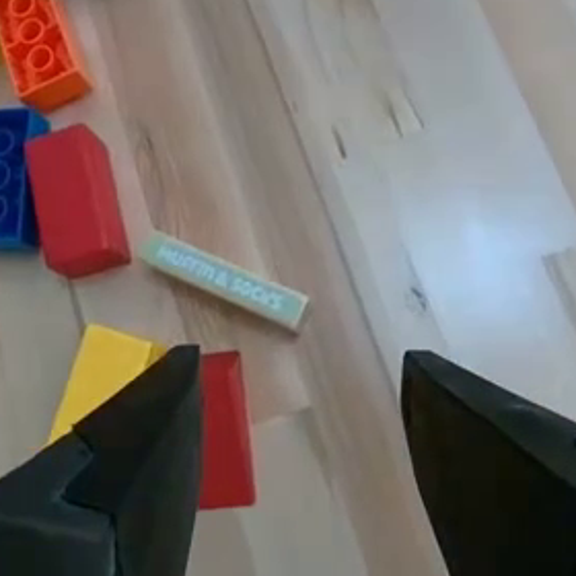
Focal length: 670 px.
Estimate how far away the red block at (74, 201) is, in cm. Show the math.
Real size: about 3.6 cm
Edges: (35, 210), (115, 192)
Size in pixels = sqrt((115 - 35)^2 + (210 - 192)^2) = 82 px
Distance = focal length * real size / size in pixels = 670 * 3.6 / 82 = 29.4 cm
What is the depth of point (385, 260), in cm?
28.9
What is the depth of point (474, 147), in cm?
29.1
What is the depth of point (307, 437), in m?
0.280
